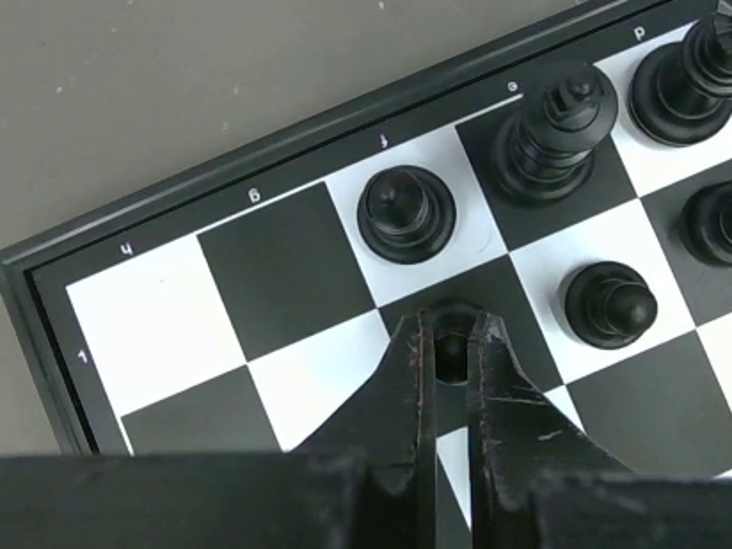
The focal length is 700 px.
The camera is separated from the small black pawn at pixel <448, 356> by 5 in.
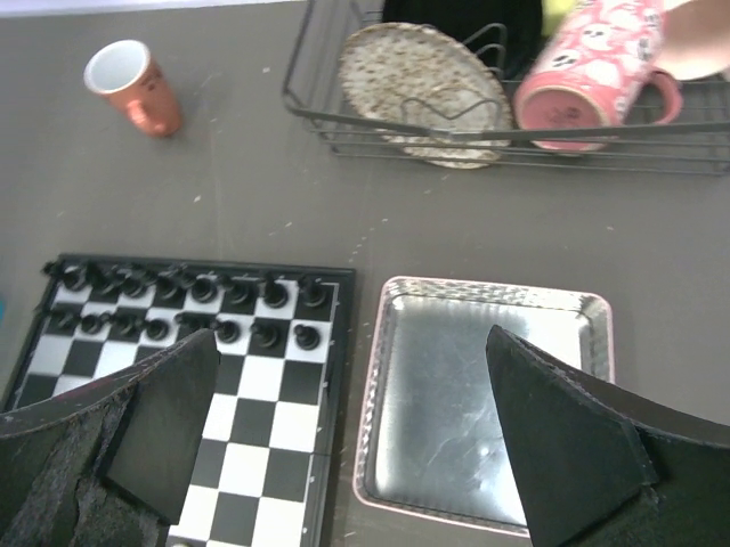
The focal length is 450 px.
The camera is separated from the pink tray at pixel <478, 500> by 13 in.
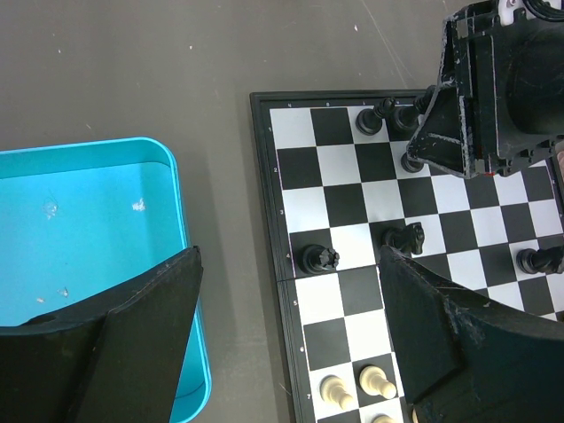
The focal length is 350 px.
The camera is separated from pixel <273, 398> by 11 in.
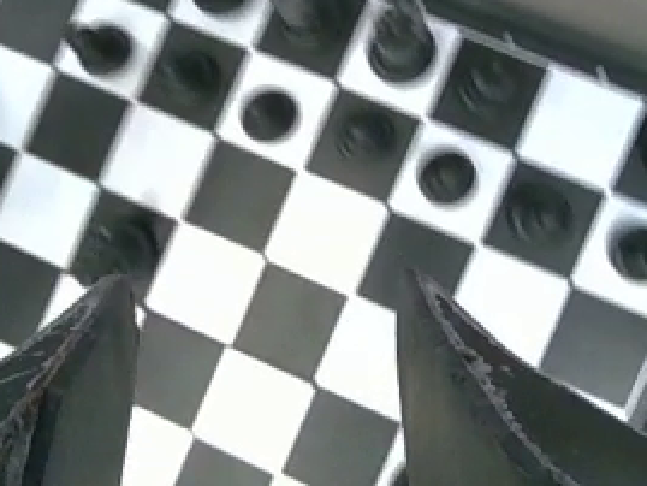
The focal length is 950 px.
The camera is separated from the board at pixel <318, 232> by 14 in.
